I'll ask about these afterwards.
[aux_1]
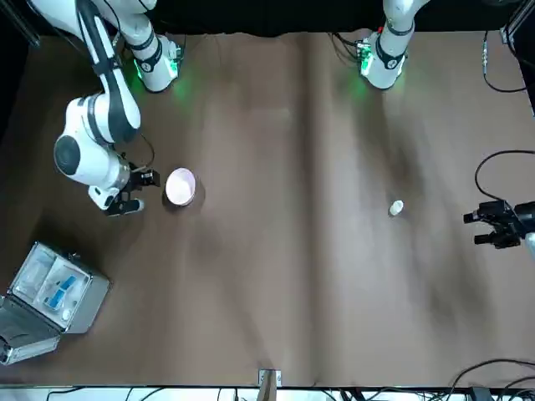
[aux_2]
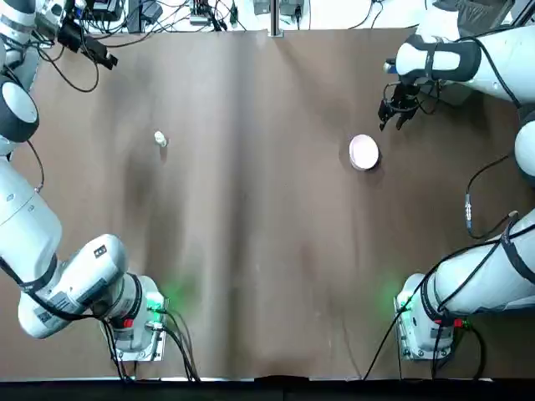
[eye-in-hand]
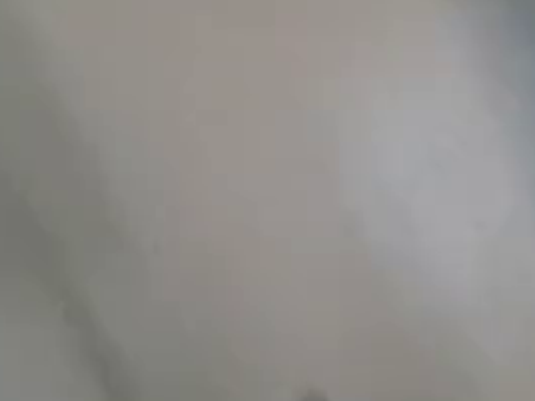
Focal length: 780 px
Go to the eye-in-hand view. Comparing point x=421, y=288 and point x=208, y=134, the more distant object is point x=421, y=288.
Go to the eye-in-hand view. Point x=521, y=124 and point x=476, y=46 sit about 0.069 m from each other.
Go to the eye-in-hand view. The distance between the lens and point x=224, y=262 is 0.404 m.
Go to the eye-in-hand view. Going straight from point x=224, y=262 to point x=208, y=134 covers 0.067 m.
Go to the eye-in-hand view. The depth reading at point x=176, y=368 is 0.384 m.
